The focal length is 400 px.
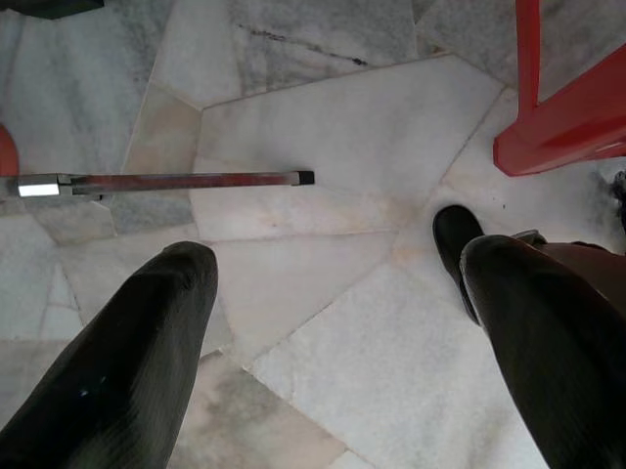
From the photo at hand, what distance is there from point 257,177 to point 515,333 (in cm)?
53.2

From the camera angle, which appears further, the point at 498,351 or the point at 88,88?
the point at 88,88

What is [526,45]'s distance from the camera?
0.49m

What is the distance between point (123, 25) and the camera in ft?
2.31

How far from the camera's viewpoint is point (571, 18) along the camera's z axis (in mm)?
559

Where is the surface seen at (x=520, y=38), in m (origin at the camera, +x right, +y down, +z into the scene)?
(0.266, -0.258, 0.508)

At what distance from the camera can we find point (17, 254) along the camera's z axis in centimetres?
82.8

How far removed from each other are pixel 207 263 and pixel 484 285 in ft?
0.21

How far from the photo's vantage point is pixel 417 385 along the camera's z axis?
66.7cm

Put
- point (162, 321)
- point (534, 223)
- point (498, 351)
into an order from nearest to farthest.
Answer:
1. point (162, 321)
2. point (498, 351)
3. point (534, 223)

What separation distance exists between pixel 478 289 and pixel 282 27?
659 mm

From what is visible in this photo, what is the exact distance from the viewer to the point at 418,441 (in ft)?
2.23

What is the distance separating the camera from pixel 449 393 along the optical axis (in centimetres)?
65.7

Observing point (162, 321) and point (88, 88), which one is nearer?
point (162, 321)

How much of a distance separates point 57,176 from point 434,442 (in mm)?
675

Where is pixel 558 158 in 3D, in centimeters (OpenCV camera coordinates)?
(28.1, -9.1, 45.5)

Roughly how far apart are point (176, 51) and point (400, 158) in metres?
0.43

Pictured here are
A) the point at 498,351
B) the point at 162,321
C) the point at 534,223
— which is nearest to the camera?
the point at 162,321

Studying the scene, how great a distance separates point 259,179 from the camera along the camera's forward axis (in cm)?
58.9

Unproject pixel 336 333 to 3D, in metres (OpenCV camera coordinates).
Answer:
(0.038, 0.165, 0.686)

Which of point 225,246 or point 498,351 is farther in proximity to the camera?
point 225,246

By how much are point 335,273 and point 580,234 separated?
37.9cm

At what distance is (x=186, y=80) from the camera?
2.266 feet
